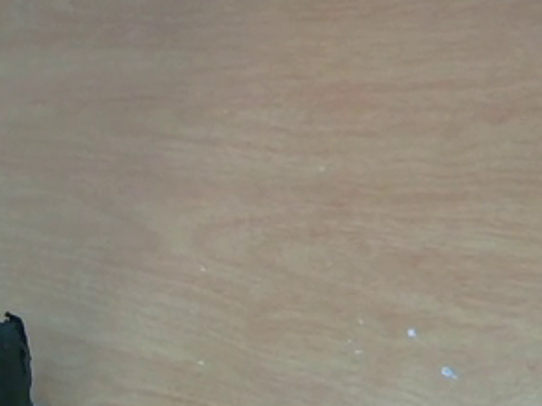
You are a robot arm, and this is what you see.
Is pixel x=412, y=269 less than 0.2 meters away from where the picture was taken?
no
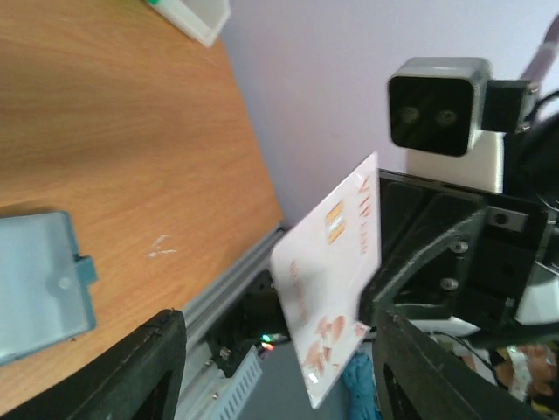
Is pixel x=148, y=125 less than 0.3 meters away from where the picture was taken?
no
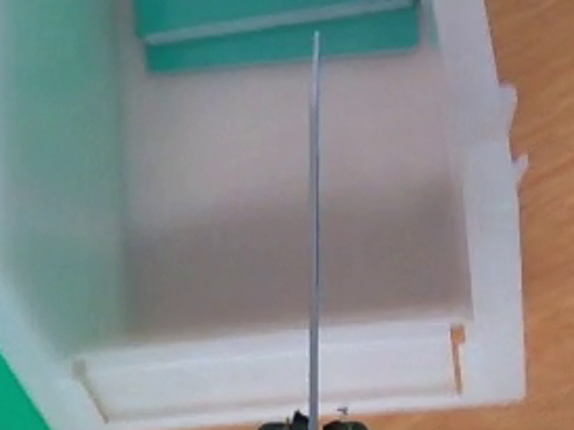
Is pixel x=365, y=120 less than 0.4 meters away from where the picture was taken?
yes
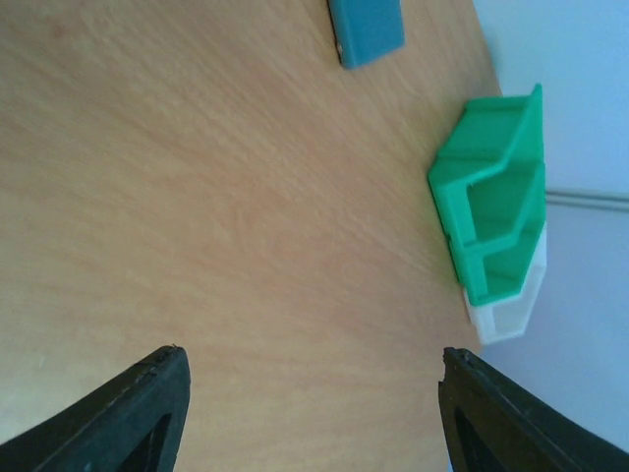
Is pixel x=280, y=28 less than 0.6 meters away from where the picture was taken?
yes
